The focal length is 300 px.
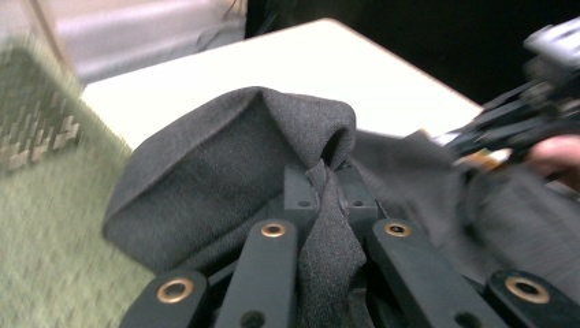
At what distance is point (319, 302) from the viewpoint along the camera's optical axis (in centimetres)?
6.8

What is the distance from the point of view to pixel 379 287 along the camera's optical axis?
0.067 meters

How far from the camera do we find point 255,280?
0.185 feet

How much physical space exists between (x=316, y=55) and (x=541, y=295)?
1.590 ft

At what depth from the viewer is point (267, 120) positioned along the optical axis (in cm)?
9.7

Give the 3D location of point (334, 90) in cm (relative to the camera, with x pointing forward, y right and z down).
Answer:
(44.2, 6.6, -10.9)

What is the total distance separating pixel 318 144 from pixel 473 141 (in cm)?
23.8

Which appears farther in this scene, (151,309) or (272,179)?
(272,179)

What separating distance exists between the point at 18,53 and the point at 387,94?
0.431 m

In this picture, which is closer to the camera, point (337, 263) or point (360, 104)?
point (337, 263)

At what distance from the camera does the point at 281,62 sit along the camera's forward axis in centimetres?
46.0

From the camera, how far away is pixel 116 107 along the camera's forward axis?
33.9cm

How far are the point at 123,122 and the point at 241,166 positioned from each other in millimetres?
290

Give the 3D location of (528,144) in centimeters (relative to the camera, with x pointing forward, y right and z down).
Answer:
(25.3, 20.5, -1.7)

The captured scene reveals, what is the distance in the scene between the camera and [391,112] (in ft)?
1.428

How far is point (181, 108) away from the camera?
14.08 inches

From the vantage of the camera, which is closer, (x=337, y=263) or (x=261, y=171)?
(x=337, y=263)

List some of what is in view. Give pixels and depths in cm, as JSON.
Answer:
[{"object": "garment", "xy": [205, 164], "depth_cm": 9.4}]
